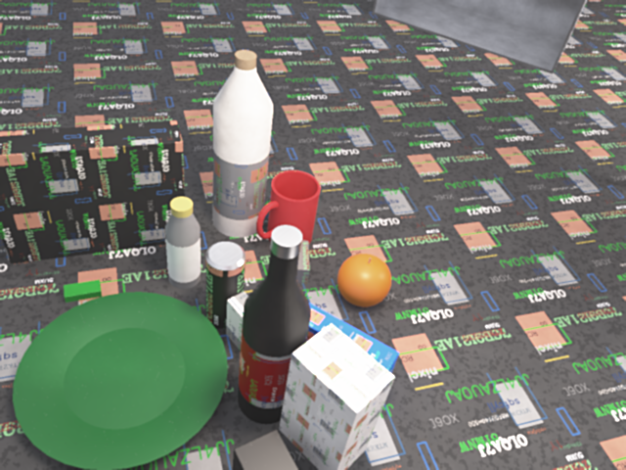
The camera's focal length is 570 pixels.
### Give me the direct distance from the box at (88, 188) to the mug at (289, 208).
About 29.7 centimeters.

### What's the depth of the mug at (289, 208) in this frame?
About 90.4 centimeters.

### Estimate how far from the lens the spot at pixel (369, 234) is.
About 102.3 centimeters.

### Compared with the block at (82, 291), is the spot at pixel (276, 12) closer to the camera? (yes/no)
No.

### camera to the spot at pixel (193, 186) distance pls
About 105.8 centimeters.

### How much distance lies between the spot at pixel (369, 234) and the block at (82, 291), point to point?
About 48.3 centimeters.

